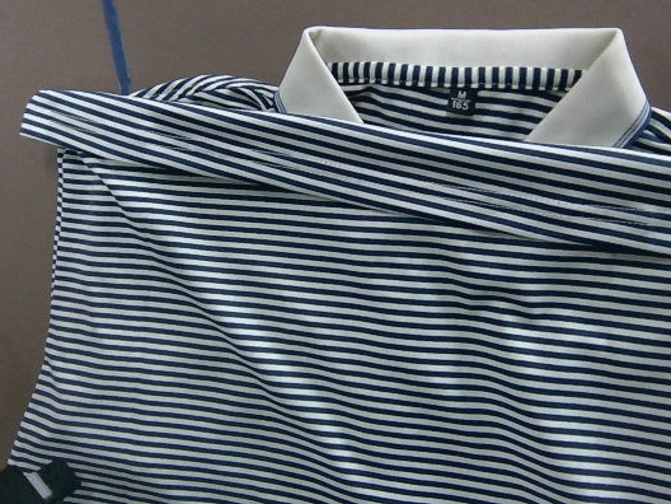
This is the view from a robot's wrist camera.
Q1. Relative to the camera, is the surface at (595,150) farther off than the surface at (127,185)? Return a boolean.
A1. false

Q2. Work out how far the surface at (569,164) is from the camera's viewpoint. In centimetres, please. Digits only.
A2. 28.2

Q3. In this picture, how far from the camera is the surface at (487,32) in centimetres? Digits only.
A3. 29.8

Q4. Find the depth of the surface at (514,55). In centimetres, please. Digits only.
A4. 29.5

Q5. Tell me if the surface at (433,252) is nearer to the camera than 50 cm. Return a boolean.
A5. true

